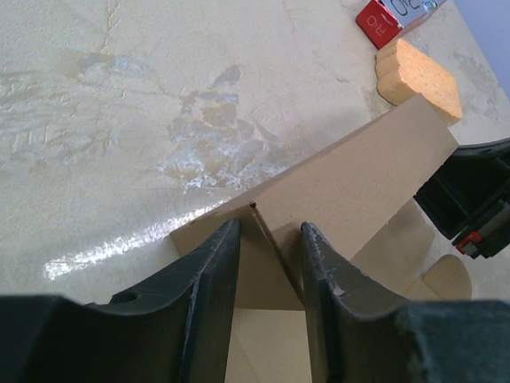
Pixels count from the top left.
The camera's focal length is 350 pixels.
> What lateral offset separates the box near 395,11 from the gripper's fingertips? Report lengths in cm.
13.1cm right
> depth from camera for the box near 395,11
Report lengths in cm.
about 39.0cm
